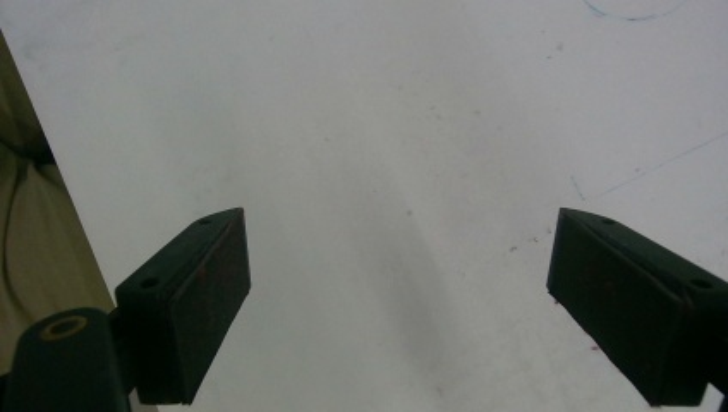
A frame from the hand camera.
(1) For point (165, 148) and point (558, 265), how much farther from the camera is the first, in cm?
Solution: 11.0
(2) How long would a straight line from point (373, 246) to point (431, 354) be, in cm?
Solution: 6.3
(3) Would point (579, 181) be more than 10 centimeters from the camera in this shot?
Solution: yes
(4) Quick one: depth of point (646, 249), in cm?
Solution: 7.4
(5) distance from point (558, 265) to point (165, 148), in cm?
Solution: 19.9
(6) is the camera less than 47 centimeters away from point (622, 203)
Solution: yes
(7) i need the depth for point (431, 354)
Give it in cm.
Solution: 19.2
